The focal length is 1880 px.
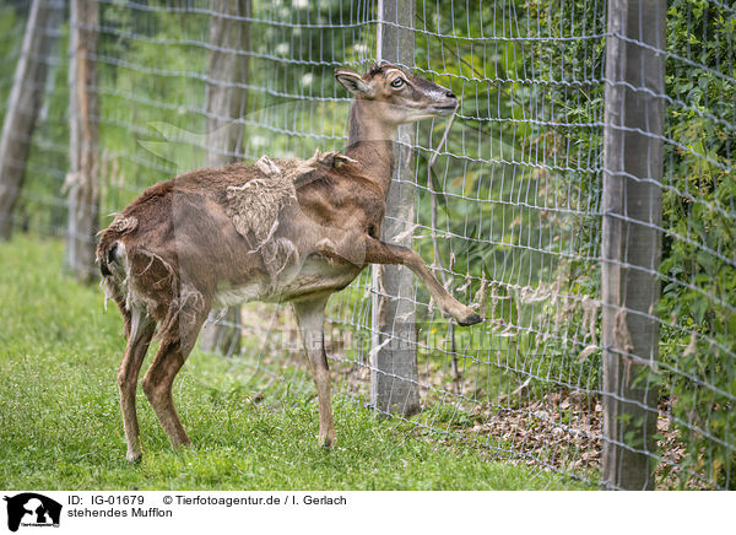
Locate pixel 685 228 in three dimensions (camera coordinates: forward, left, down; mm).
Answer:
(8844, -1495, -182)

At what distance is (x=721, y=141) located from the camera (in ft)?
31.8

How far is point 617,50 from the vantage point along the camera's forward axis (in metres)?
8.70

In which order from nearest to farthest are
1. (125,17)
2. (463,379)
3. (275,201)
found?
(275,201)
(463,379)
(125,17)

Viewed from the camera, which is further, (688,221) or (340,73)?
(340,73)

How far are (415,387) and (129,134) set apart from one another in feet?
30.7

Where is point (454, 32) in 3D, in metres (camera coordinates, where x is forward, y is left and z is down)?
(12.55, -0.58, -1.57)

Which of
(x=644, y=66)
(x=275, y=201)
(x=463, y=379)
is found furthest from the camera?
(x=463, y=379)

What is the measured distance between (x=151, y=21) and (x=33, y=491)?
40.4ft

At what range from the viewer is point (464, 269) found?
11.4 metres

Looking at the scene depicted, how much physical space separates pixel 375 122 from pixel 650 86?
266cm

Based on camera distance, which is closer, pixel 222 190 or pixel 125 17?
pixel 222 190

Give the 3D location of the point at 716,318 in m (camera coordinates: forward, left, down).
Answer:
(8.71, -1.62, 0.24)

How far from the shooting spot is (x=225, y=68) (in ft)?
52.4

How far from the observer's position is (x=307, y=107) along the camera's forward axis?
48.2 ft

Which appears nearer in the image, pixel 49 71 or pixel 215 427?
pixel 215 427

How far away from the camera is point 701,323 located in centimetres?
905

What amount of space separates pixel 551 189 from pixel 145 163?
27.9 ft

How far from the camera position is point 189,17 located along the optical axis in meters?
21.2

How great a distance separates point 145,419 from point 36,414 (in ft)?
2.26

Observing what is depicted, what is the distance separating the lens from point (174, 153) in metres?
14.1

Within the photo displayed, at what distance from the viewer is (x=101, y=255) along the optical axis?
10234 mm

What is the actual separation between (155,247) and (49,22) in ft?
46.2
